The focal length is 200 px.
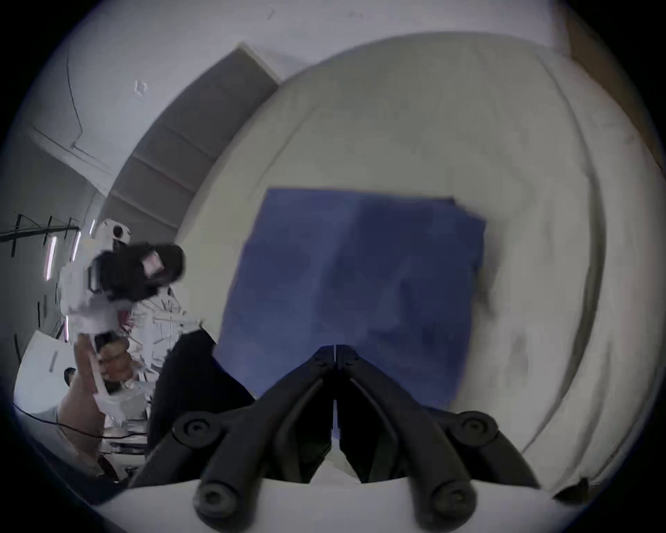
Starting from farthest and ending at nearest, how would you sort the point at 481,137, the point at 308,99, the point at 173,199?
the point at 173,199 > the point at 308,99 > the point at 481,137

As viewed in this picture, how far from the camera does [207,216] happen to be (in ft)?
1.417

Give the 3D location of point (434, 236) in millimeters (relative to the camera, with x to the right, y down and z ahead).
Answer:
(79, -24, 140)

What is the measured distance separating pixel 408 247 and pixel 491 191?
9.5 centimetres

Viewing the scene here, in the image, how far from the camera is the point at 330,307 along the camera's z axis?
0.170 meters

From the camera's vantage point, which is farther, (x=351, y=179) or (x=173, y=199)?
(x=173, y=199)

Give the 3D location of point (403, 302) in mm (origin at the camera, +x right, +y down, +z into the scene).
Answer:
(52, 26, 137)

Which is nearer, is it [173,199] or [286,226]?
[286,226]

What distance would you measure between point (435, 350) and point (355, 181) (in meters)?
0.182

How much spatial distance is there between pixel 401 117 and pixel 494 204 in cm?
17.1

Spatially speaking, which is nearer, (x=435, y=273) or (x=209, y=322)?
(x=435, y=273)

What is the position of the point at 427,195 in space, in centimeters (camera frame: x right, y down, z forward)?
(8.5, -6.4, 15.7)

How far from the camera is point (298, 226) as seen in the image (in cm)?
22.3

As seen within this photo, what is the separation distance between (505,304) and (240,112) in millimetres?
1077

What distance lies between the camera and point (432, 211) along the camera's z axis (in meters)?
0.148

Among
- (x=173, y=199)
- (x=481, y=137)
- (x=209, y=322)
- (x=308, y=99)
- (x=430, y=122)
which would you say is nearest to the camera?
(x=481, y=137)

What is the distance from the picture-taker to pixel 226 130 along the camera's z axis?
0.648 m

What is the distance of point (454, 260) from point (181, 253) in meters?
0.231

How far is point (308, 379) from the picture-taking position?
0.233ft

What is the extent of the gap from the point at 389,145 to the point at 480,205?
0.126 m

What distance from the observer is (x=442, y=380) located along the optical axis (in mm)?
108

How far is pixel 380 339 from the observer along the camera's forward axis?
5.49 inches

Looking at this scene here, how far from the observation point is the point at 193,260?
400 millimetres
